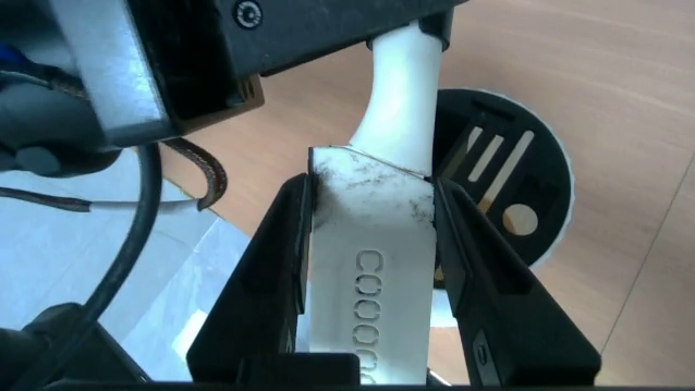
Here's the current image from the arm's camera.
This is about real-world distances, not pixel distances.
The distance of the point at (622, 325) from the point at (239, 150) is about fifty-two centimetres.
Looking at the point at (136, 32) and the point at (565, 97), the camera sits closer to the point at (136, 32).
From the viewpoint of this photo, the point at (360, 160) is fourteen centimetres away.
